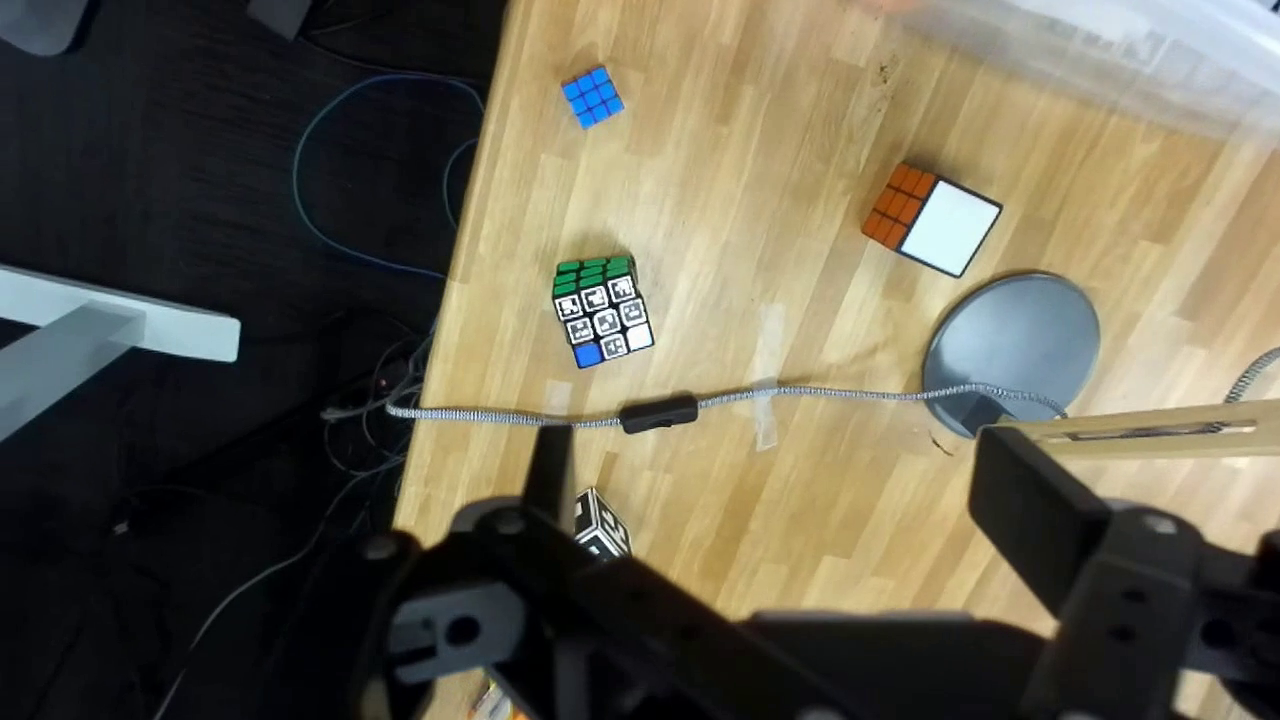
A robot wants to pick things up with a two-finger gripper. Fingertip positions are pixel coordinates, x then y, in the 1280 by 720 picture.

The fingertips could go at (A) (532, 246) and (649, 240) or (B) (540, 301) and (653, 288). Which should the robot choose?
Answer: B

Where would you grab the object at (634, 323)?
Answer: [[547, 320], [655, 294]]

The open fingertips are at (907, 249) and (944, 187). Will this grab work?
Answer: No

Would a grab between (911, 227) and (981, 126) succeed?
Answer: No

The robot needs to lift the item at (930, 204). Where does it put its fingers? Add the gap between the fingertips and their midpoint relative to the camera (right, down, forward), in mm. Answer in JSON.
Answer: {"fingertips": [[921, 276], [931, 158]], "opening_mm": 84, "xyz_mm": [201, -101, 515]}

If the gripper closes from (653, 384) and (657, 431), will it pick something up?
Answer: Yes

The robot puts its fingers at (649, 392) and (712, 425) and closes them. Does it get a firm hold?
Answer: No

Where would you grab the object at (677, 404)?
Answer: [[649, 435], [669, 377]]

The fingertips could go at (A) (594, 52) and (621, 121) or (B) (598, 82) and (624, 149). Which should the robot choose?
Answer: A

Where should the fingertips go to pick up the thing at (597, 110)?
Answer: [[556, 114], [625, 77]]

